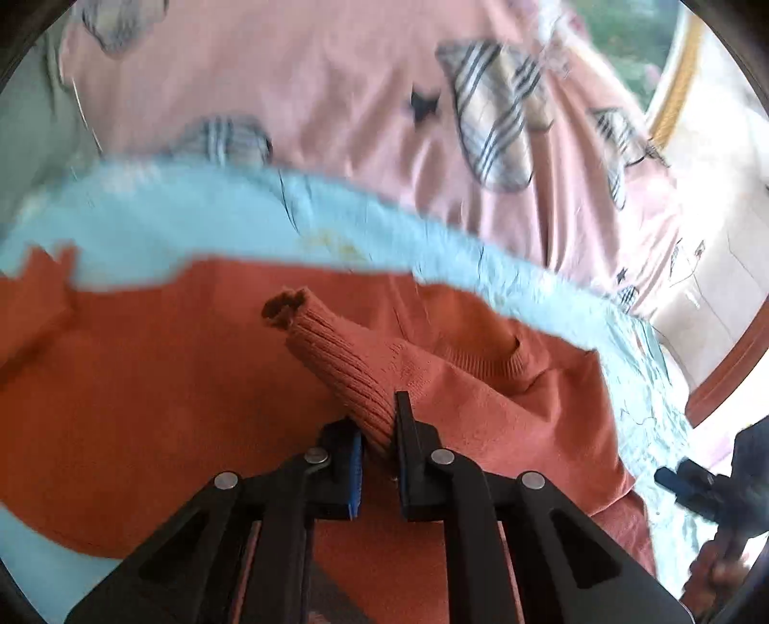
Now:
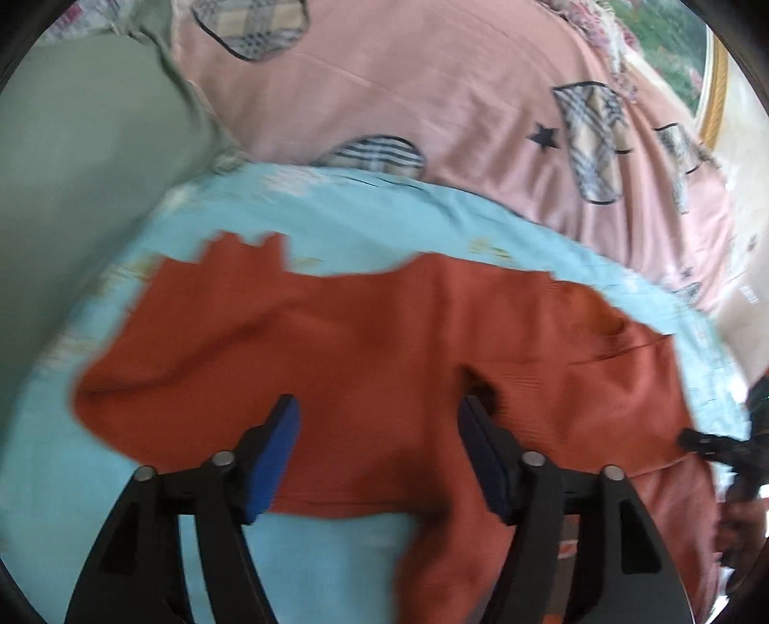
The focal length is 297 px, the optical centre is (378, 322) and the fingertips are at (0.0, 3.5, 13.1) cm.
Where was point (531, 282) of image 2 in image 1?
[376, 284]
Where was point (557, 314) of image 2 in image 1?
[415, 326]
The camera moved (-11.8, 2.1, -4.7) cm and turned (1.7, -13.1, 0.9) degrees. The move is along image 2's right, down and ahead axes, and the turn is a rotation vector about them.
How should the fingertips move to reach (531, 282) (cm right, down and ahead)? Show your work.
In image 1: (376, 284)
Lens distortion: too large to triangulate
Estimated depth ≈ 28.8 cm
Right of the camera ≈ 16.5 cm
Down from the camera ≈ -4.4 cm
From the fingertips = (right, down, depth) - fingertips = (16.5, -4.4, 28.8) - (0.0, 3.5, 13.1) = (16.5, -7.9, 15.7) cm
Between the fingers? no
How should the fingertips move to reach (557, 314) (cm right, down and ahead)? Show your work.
In image 1: (415, 326)
Lens distortion: too large to triangulate
Estimated depth ≈ 27.6 cm
Right of the camera ≈ 19.2 cm
Down from the camera ≈ -0.9 cm
From the fingertips = (right, down, depth) - fingertips = (19.2, -0.9, 27.6) - (0.0, 3.5, 13.1) = (19.2, -4.4, 14.5) cm
Between the fingers? no
